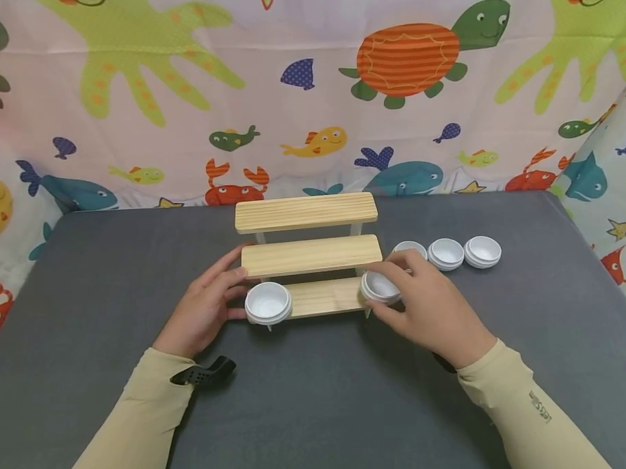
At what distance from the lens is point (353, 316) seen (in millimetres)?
517

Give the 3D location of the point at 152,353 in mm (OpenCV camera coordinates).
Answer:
(-191, 159, 421)

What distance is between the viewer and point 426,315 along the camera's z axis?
1.166ft

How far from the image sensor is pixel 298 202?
1.606ft

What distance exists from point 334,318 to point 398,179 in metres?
0.34

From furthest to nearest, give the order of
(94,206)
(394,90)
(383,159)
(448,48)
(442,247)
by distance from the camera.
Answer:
1. (94,206)
2. (383,159)
3. (442,247)
4. (394,90)
5. (448,48)

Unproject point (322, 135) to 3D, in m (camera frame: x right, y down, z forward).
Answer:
(0.017, -0.187, 0.564)

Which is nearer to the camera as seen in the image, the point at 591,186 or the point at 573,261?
the point at 573,261

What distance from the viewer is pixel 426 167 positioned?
0.63 m

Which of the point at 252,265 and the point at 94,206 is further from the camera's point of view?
the point at 94,206

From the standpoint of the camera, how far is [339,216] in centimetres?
46.7

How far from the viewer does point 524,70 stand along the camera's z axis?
471 mm

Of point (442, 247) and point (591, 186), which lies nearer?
point (442, 247)

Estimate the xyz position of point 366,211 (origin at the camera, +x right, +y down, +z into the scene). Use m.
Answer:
(0.078, -0.037, 0.474)

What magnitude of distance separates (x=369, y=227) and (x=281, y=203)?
22.6 cm

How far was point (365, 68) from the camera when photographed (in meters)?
0.47

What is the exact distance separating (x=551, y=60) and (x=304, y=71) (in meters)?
0.37

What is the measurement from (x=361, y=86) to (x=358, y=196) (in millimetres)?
183

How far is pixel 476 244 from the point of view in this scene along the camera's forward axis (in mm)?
548

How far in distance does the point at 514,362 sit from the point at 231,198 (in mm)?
566

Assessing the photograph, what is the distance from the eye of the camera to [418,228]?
25.04 inches

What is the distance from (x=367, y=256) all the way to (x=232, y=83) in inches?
13.14

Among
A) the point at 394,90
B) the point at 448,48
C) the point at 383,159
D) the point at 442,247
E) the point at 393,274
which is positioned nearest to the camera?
the point at 393,274
